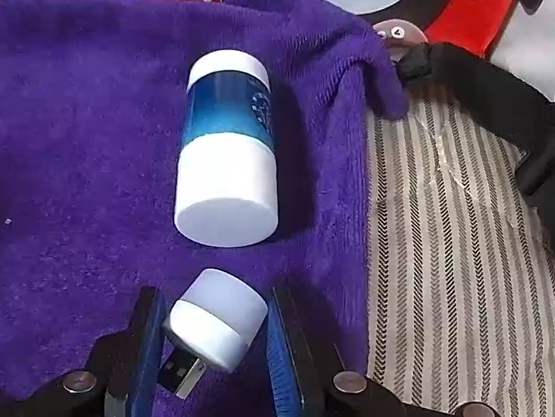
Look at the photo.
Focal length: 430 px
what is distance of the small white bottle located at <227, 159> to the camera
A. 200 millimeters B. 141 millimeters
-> B. 141 millimeters
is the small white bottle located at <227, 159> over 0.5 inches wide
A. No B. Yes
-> B. Yes
